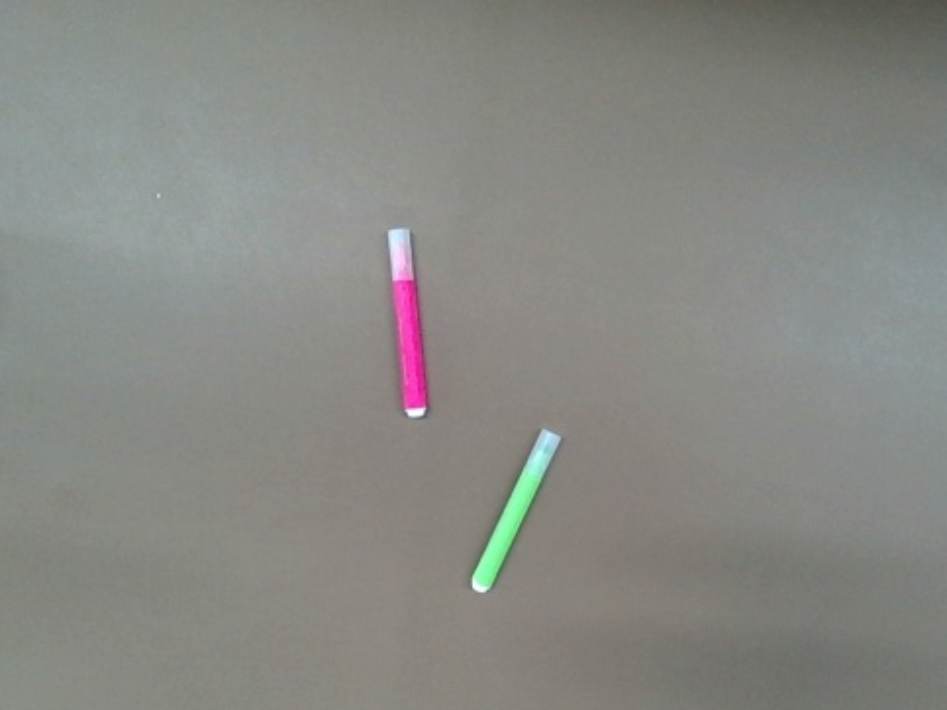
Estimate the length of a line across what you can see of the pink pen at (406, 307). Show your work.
Real span ≈ 13.2 cm
Endpoints: (400, 228), (416, 416)
Apparent span = √((416 - 400)² + (416 - 228)²) = 189 px
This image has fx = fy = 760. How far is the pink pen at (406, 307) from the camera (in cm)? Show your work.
Distance = focal length · real span / apparent span = 760 · 13.2 / 189 = 53.1 cm
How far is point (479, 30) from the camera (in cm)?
51.5
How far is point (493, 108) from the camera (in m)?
0.523
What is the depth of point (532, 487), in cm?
56.2
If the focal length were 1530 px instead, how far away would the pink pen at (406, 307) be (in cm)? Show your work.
Distance = focal length · real span / apparent span = 1530 · 13.2 / 189 = 106.9 cm
